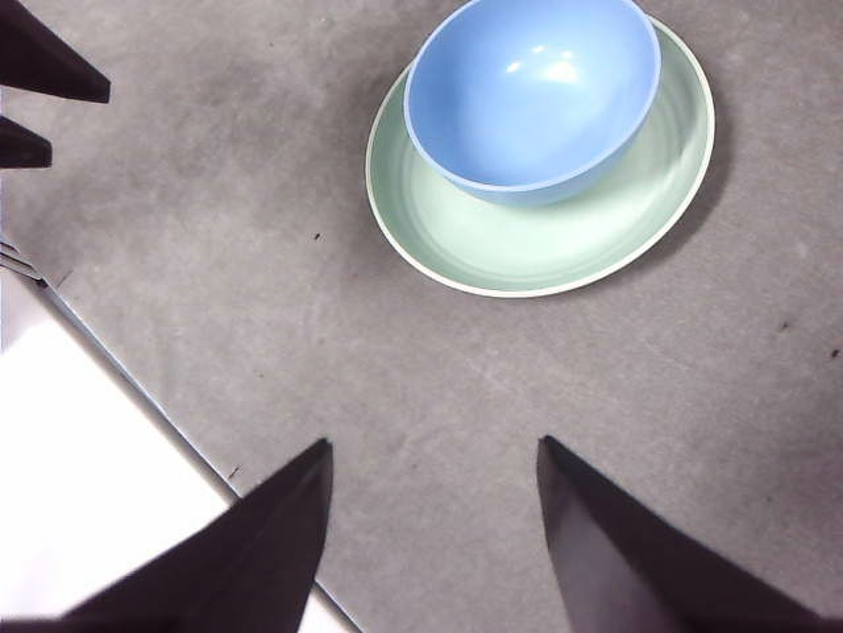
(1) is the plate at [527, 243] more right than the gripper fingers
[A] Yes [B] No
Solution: A
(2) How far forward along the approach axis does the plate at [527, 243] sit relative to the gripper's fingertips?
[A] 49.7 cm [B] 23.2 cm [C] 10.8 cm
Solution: B
